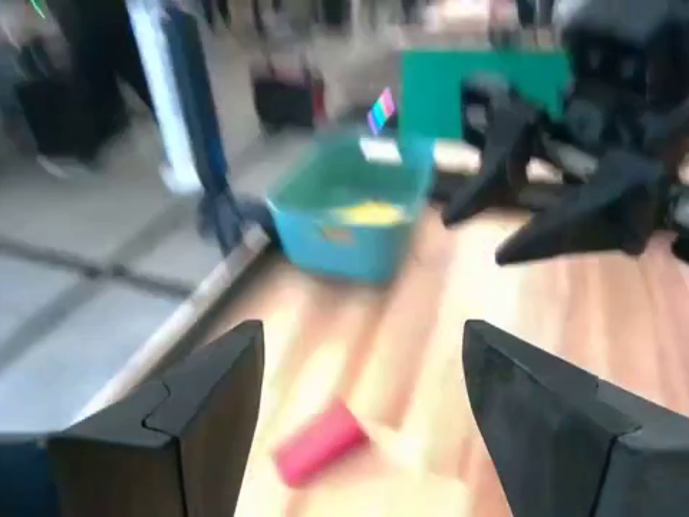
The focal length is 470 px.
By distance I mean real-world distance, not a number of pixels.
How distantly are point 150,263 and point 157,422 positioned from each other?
6.986ft

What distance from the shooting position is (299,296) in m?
0.45

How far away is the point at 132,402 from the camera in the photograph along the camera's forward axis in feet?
0.21

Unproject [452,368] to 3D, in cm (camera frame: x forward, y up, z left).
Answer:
(37.2, -8.7, -8.6)

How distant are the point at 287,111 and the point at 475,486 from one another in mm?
3096

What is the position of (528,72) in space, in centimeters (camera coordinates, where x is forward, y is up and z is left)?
(131.1, 51.6, -51.1)

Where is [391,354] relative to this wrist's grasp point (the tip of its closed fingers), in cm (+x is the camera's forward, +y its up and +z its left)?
(27.8, -5.9, -3.3)

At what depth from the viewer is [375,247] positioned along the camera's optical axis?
0.43 metres

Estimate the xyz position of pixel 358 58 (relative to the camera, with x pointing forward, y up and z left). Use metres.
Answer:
(4.033, 1.730, -0.114)

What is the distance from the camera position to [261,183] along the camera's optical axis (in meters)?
2.52

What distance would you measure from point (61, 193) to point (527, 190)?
9.308 ft

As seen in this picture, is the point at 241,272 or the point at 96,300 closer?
the point at 241,272

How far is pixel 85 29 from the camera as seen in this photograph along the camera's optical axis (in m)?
2.98

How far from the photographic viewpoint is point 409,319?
42.2cm

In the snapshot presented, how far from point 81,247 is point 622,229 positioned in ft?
7.80

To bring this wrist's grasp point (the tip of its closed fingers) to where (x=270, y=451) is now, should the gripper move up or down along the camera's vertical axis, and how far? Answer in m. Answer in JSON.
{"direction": "down", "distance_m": 0.114}

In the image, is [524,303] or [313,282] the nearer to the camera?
[524,303]

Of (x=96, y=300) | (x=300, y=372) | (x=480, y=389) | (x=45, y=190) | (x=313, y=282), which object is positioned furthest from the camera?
(x=45, y=190)

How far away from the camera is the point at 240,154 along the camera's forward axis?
285.3 centimetres

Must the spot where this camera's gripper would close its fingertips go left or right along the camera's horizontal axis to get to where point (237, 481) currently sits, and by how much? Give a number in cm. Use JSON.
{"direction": "left", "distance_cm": 2.5}

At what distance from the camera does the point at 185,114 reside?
1.96 meters

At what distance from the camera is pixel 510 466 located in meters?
0.09

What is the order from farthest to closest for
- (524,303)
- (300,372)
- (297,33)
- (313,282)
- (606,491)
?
(297,33), (313,282), (524,303), (300,372), (606,491)

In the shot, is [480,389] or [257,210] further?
[257,210]

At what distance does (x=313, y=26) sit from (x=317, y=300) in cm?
510.4

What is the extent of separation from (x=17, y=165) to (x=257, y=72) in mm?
1747

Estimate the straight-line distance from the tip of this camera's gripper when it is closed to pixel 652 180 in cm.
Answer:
18.3
